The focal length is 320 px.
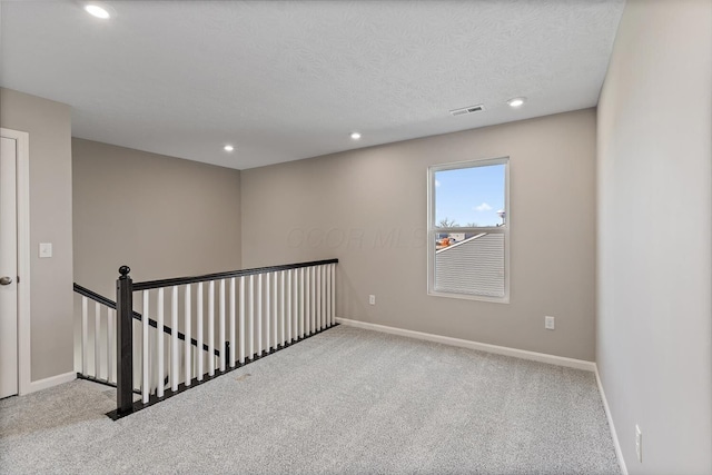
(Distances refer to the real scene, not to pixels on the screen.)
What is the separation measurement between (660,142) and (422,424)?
1958 mm

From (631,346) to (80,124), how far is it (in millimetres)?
4846

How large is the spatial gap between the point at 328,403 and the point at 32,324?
2491 millimetres

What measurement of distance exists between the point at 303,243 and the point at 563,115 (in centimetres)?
362

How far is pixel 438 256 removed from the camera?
150 inches

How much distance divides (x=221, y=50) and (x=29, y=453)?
2.62 meters

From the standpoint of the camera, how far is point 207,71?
2.29 meters

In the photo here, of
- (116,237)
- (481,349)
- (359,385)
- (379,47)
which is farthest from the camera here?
(116,237)

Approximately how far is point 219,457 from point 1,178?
2.67 metres

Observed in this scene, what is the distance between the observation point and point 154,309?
4828mm

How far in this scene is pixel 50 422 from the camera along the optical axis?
7.03ft

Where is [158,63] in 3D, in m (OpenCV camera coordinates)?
(-1.34, -1.18, 2.17)

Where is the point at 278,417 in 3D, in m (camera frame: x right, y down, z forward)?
(-0.53, 1.24, 2.19)

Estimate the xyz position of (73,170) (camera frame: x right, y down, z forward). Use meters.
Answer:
(-3.31, -0.78, 3.75)

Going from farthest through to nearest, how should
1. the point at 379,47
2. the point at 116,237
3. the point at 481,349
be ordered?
the point at 116,237 → the point at 481,349 → the point at 379,47

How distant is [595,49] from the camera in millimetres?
2014

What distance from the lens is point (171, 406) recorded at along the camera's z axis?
7.68 feet

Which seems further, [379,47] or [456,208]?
[456,208]

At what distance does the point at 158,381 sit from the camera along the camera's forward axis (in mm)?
2455

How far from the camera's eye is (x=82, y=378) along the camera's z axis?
2914mm

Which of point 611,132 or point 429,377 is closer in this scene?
point 611,132

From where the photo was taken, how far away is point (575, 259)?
2.99m

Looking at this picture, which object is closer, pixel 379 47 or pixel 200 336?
pixel 379 47
